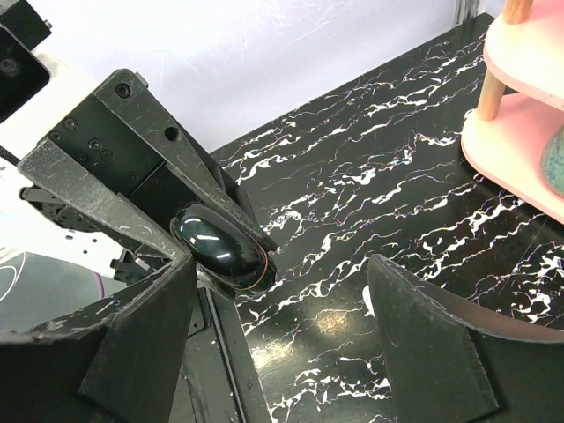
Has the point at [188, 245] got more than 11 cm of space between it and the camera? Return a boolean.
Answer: True
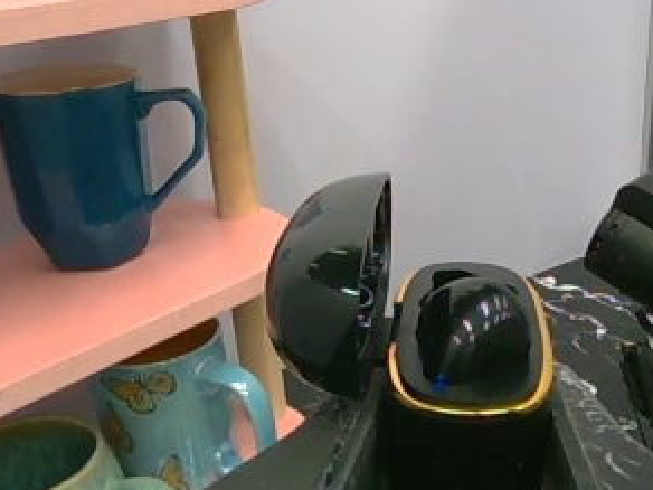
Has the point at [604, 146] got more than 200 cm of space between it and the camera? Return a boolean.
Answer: False
